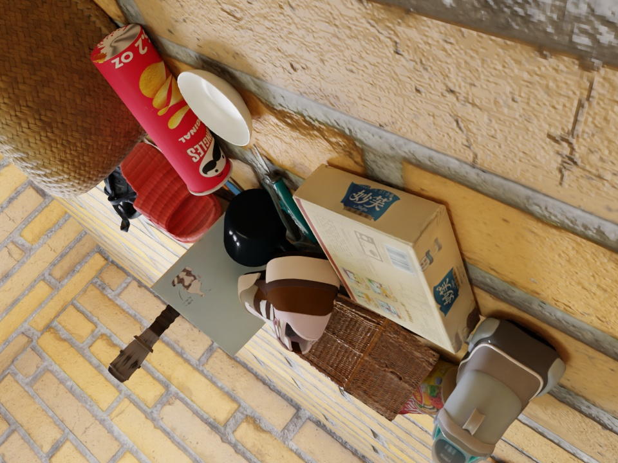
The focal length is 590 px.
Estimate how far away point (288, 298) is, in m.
0.770
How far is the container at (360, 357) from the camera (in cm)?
85.5
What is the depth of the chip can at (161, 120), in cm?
72.9
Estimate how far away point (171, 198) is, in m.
0.911
